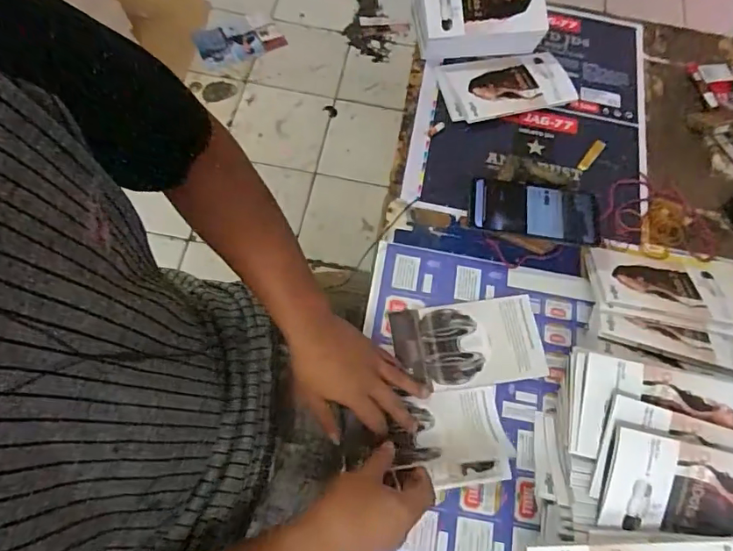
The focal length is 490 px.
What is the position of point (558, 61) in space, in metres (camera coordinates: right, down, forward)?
(0.302, -0.336, 0.776)

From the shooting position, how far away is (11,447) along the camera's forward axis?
250mm

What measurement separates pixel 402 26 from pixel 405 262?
150.0 centimetres

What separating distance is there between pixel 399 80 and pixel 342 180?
1.430 ft

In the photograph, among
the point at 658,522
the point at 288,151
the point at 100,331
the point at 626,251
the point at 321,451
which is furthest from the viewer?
the point at 288,151

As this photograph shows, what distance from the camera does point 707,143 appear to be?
2.389 feet

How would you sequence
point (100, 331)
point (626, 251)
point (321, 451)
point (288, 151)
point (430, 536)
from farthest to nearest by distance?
1. point (288, 151)
2. point (626, 251)
3. point (321, 451)
4. point (430, 536)
5. point (100, 331)

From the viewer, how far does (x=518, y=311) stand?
60.4 centimetres

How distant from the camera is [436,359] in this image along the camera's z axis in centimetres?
57.9

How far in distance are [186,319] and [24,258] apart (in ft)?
0.60

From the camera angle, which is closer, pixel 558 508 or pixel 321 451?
pixel 558 508

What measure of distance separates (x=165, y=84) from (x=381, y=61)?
1.53 metres

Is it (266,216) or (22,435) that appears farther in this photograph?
(266,216)

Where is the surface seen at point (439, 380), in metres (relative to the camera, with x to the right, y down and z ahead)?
(0.085, 0.122, 0.572)

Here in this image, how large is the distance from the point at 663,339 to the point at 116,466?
1.822 ft

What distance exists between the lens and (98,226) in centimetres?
30.3

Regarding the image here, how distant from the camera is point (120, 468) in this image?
0.34 m

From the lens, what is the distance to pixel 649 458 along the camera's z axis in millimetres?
452

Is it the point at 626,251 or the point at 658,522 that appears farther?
the point at 626,251

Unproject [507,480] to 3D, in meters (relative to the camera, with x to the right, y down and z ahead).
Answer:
(0.153, 0.222, 0.534)

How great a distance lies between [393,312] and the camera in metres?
0.60

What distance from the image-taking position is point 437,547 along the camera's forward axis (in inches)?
19.96

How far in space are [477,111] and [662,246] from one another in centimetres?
31.0
